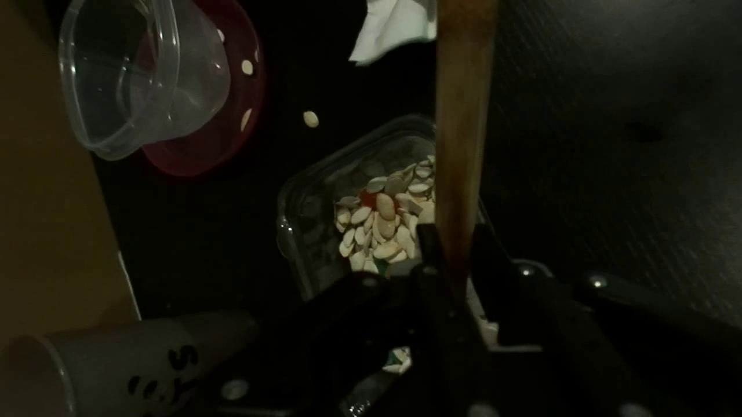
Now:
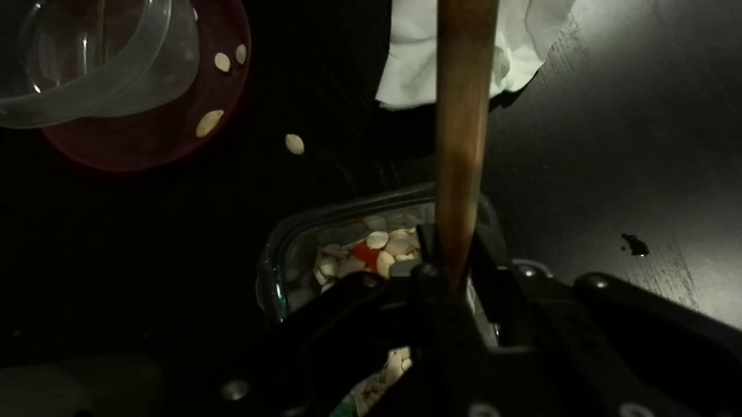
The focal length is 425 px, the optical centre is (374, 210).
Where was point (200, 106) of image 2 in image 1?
[240, 108]
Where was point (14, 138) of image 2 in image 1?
[140, 167]
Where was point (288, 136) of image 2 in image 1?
[305, 114]
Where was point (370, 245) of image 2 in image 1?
[370, 191]
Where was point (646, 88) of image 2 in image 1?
out of view
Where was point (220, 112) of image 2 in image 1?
[250, 110]
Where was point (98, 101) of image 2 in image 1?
[153, 125]
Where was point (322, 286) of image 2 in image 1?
[342, 234]
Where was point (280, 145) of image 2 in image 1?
[300, 122]
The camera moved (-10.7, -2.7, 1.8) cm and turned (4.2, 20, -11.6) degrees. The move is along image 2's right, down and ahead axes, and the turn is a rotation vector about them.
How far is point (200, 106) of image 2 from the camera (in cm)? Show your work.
In image 1: (240, 108)
Lens distortion: small
Without the rotation = (240, 108) rotated by (-4.2, -20, 11.6) degrees = (81, 79)
Parallax in x = 81 - 200 = -119 px
Pixels from centre = 81 - 374 = -293 px
Depth = (focal length * move right - pixels from centre * move ahead) / parallax = (425 * (-10.7) - (-293) * 1.8) / (-119) = (-4547.5 - (-527.4)) / (-119) = -4020.1 / (-119) = 33.8 cm
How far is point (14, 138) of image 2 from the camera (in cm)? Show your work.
In image 1: (140, 167)
Lens distortion: small
Without the rotation = (140, 167) rotated by (-4.2, -20, 11.6) degrees = (-89, 111)
Parallax in x = -89 - 14 = -103 px
Pixels from centre = -89 - 374 = -463 px
Depth = (focal length * move right - pixels from centre * move ahead) / parallax = (425 * (-10.7) - (-463) * 1.8) / (-103) = (-4547.5 - (-833.4)) / (-103) = -3714.1 / (-103) = 36.1 cm
